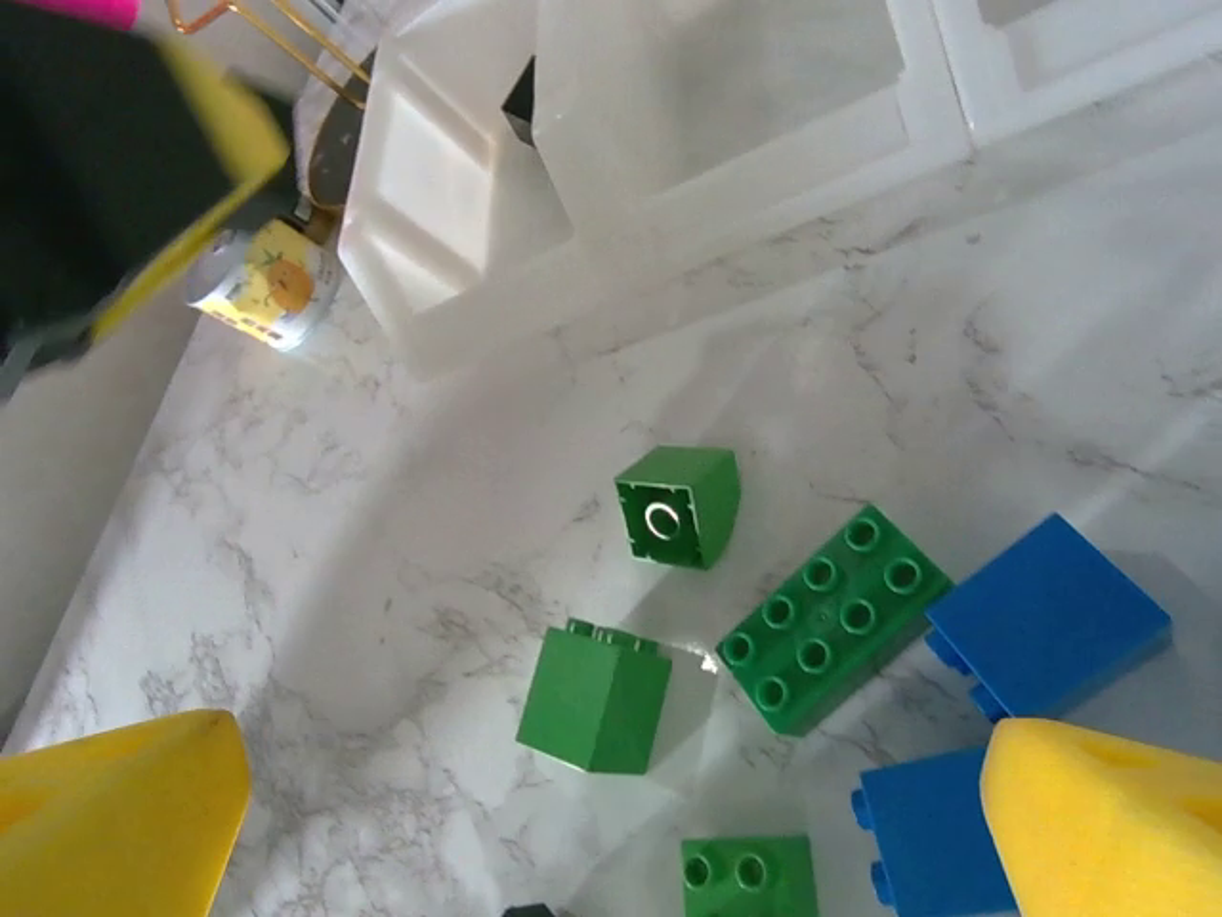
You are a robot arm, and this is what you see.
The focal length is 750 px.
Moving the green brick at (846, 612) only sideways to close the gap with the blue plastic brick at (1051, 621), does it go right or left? Right
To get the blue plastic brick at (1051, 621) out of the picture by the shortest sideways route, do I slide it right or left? Right
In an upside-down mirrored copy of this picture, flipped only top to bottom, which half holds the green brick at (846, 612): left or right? Right
